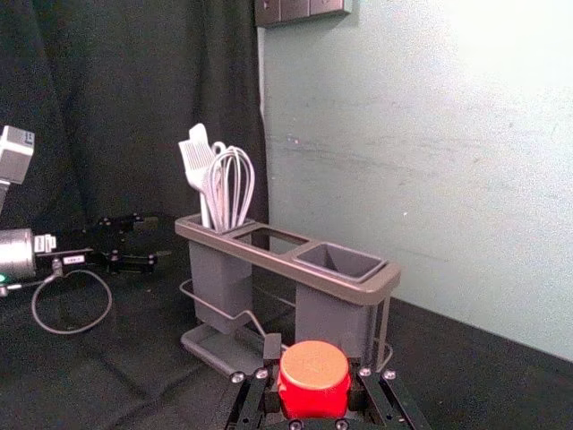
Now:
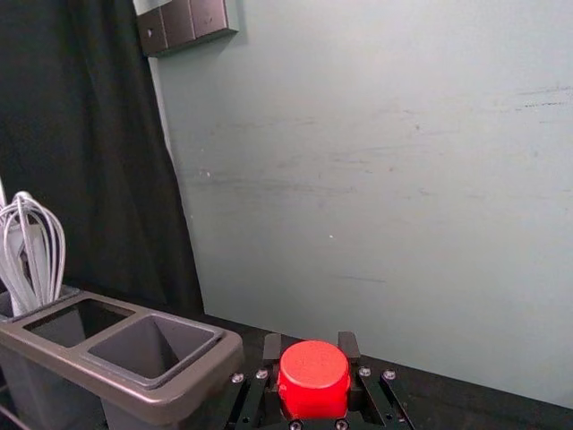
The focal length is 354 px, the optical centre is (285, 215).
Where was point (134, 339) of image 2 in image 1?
[314, 258]
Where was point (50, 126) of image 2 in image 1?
[170, 82]
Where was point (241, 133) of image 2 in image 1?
[335, 108]
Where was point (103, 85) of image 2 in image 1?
[217, 49]
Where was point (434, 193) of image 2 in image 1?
[514, 187]
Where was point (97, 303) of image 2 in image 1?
[267, 231]
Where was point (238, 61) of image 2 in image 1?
[345, 41]
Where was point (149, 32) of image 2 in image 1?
[265, 5]
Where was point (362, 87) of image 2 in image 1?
[463, 80]
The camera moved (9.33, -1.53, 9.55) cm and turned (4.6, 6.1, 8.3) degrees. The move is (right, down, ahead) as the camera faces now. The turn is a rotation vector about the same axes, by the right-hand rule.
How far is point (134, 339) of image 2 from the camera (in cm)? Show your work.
In image 1: (314, 258)
Lens distortion: small
With the camera's turn undone = (314, 258) rotated by (-4.6, -6.1, -8.3) degrees = (285, 285)
Shift in x = 285 - 134 = 151 px
Pixels from centre = 285 - 285 = 0 px
Depth = (focal length * move right - pixels from centre * move ahead) / shift = (354 * 9.33 - 0 * 9.55) / 151 = (3302.82 - 0) / 151 = 3302.82 / 151 = 21.9 cm
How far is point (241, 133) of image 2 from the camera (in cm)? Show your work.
In image 1: (335, 108)
Lens distortion: small
With the camera's turn undone = (335, 108) rotated by (-4.6, -6.1, -8.3) degrees = (283, 136)
Shift in x = 283 - 241 = 42 px
Pixels from centre = 283 - 285 = -2 px
Depth = (focal length * move right - pixels from centre * move ahead) / shift = (354 * 9.33 - (-2) * 9.55) / 42 = (3302.82 - (-19.1)) / 42 = 3321.92 / 42 = 79.1 cm
